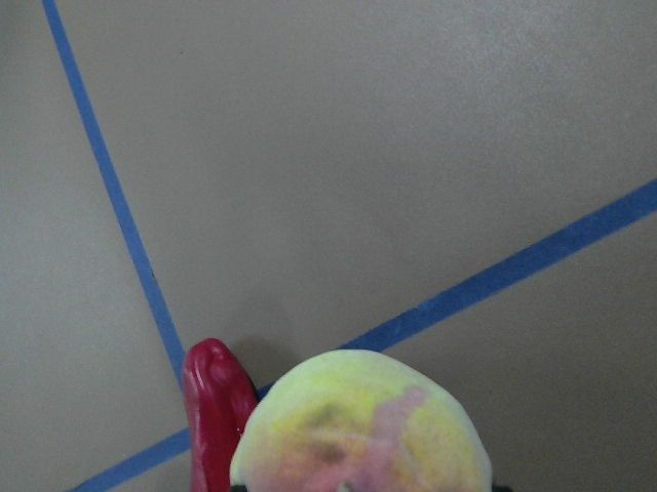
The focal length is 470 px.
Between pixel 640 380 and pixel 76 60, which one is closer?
pixel 640 380

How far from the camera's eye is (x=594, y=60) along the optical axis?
18.0 centimetres

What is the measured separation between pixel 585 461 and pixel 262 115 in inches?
7.95

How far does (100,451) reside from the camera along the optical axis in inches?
10.09

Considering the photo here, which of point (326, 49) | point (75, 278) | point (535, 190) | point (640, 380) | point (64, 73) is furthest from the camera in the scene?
point (64, 73)

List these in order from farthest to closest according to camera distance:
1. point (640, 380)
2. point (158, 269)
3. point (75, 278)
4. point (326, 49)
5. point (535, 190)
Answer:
1. point (75, 278)
2. point (158, 269)
3. point (326, 49)
4. point (535, 190)
5. point (640, 380)

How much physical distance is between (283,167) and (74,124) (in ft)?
0.510

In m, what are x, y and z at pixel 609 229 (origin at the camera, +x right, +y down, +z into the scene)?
(0.102, -0.006, 0.172)

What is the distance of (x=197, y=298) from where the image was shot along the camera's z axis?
0.242 meters

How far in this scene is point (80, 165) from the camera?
0.944 feet

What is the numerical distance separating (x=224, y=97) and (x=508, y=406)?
0.650 feet

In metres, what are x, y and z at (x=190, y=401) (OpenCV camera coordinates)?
(-0.062, 0.071, 0.213)

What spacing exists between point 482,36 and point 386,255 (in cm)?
10.1

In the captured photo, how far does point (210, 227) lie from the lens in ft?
0.798

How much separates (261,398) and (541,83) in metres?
0.181

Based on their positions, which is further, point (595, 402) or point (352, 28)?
point (352, 28)

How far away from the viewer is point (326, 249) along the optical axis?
21.6cm

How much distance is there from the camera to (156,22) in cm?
27.6

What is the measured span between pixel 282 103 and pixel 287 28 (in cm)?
3.9

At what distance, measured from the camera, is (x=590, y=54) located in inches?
7.11

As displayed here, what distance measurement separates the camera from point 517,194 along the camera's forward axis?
18.6 cm

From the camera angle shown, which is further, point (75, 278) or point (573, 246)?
point (75, 278)

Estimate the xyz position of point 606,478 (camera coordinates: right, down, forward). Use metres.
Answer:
(0.096, 0.082, 0.164)
